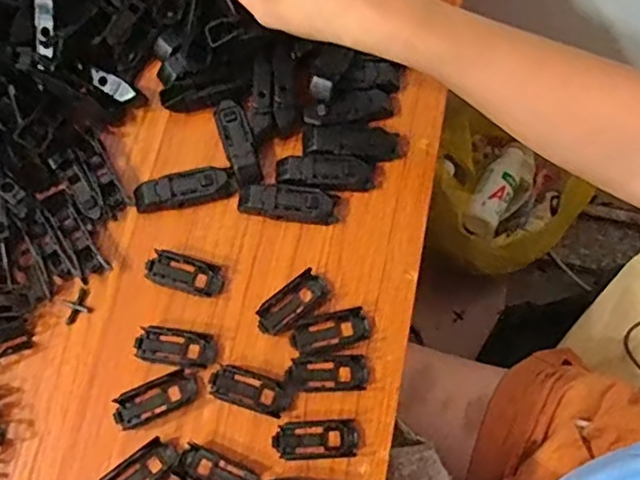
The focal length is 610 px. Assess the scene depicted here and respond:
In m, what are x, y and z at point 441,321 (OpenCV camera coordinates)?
(0.205, 0.138, 1.024)

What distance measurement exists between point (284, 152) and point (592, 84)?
20.2 centimetres

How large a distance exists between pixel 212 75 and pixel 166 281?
153mm

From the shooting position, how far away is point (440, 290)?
3.360 ft

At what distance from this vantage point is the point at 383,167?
1.402 ft

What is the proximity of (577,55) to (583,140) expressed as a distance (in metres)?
0.046

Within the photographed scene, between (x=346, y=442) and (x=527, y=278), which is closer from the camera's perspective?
(x=346, y=442)

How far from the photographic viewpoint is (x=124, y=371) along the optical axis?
0.380 metres

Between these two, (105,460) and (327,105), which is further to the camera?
(327,105)

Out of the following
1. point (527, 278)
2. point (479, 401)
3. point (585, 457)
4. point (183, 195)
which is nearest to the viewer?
point (183, 195)

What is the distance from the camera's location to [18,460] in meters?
0.365

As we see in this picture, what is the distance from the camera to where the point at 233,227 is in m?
0.411

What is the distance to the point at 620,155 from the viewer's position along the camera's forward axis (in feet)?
1.096

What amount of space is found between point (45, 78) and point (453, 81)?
0.271 meters

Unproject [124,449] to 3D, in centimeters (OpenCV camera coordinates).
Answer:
(-11.5, 12.4, 36.0)

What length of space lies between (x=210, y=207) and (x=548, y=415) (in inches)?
13.39

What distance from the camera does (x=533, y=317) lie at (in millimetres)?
934

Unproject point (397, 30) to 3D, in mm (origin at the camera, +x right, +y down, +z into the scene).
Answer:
(44, -118, 341)

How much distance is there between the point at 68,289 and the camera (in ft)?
1.295

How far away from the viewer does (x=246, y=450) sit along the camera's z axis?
0.366 m

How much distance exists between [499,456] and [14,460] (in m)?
0.371

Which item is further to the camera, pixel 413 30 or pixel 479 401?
pixel 479 401

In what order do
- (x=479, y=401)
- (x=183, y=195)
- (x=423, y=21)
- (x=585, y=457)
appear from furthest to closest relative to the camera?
(x=479, y=401) → (x=585, y=457) → (x=183, y=195) → (x=423, y=21)
